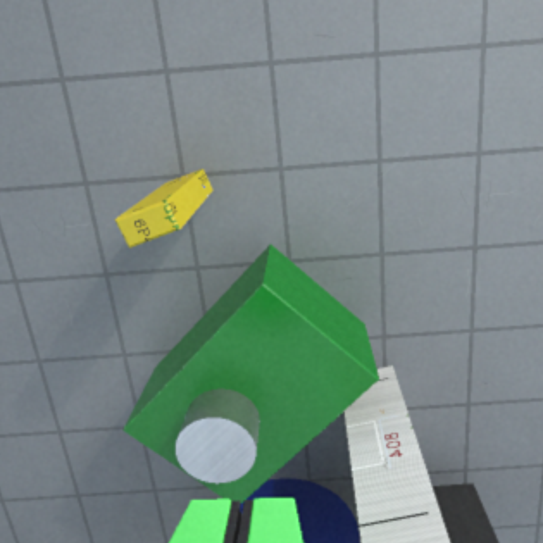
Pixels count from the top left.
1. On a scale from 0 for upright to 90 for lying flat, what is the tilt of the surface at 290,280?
~0 deg
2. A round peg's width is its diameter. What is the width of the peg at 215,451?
~2.7 cm
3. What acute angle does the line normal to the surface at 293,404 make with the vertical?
~0 deg
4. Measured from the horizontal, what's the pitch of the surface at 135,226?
~1 deg
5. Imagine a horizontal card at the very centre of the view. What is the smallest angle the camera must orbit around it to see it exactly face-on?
~21 deg
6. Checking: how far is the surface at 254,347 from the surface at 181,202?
~5.5 cm
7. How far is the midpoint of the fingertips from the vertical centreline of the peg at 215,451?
~2.2 cm
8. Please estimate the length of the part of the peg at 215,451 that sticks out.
~1.6 cm
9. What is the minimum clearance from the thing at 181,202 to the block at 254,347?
~3.2 cm
